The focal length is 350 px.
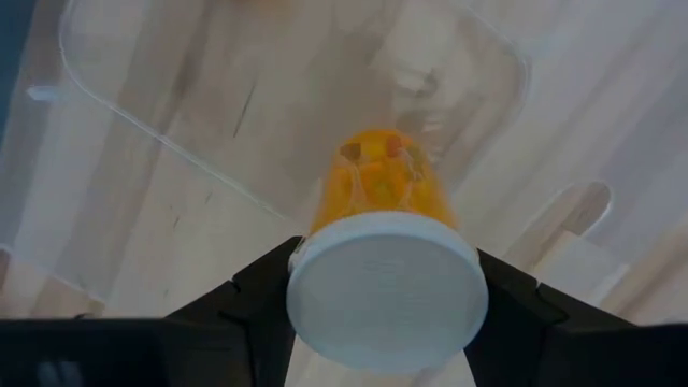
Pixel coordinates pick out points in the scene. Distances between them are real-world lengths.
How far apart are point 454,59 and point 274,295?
4.53 inches

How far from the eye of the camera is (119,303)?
177 millimetres

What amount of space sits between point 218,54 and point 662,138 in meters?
0.19

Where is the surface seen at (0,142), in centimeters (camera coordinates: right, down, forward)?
(-15.1, -2.4, 15.1)

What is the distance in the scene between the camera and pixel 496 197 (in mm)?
157

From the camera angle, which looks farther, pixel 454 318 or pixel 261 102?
pixel 261 102

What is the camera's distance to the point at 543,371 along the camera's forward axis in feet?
0.20

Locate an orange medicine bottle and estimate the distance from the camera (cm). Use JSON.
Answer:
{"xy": [378, 187], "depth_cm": 8.9}

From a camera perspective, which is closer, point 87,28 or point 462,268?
point 462,268

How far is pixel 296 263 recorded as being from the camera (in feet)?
0.25

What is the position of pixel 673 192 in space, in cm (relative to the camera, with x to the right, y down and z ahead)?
(14.7, -0.2, 15.5)

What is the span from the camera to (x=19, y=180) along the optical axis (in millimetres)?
156

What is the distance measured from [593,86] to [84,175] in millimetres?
223

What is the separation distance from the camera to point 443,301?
0.07 meters

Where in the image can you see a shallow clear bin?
(162, 129)

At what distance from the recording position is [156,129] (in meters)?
0.15

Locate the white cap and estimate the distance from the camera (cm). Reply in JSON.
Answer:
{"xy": [382, 290], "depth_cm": 7.4}

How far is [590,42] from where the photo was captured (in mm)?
136

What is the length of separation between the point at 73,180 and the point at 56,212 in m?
0.02
